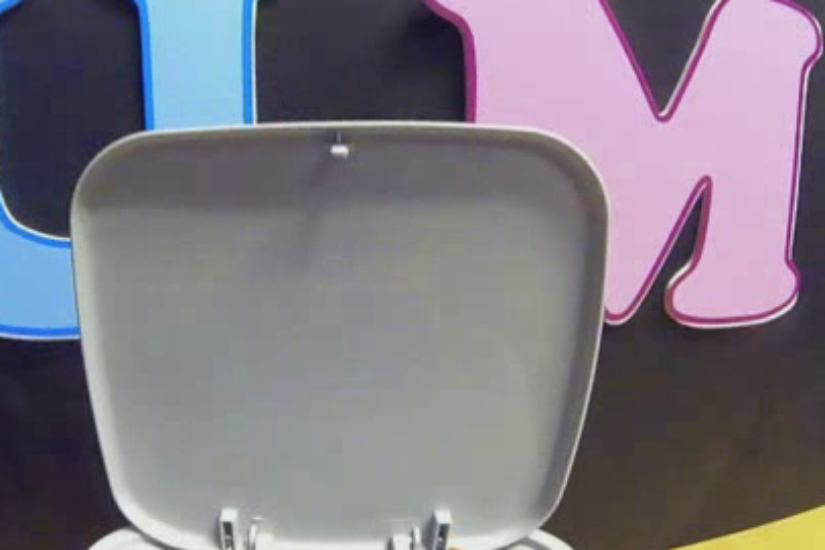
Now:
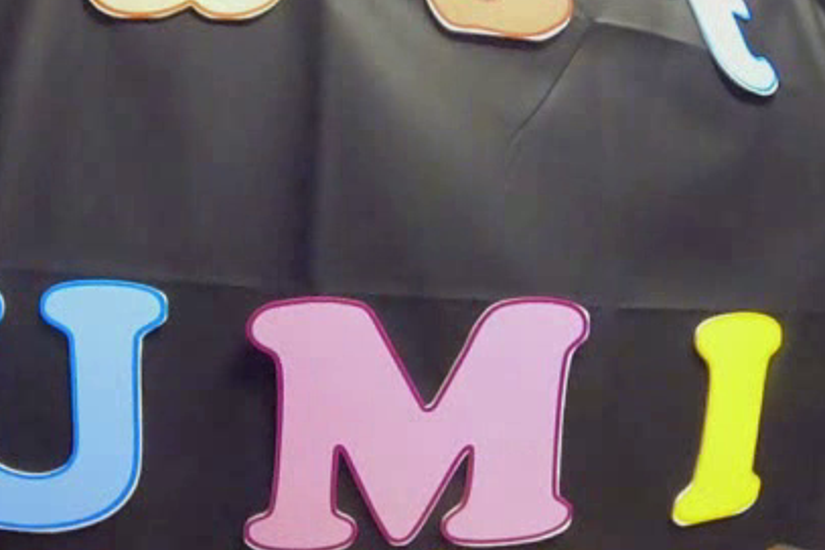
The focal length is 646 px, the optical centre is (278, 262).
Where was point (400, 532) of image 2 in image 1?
[620, 303]
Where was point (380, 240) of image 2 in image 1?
out of view
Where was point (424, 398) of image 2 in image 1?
[657, 100]
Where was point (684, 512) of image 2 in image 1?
out of view
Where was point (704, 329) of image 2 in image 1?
out of view
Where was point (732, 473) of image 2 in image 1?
out of view
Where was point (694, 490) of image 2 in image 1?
out of view
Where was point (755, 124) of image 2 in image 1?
out of view
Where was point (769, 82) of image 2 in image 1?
out of view
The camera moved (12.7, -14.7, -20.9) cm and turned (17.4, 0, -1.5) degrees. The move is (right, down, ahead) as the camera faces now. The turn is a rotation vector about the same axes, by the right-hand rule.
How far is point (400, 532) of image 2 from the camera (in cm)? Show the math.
In image 1: (620, 303)
Lens distortion: too large to triangulate
Estimated depth: about 61.8 cm
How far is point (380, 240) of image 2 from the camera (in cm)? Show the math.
In image 1: out of view, so can't triangulate
Estimated depth: about 64.2 cm
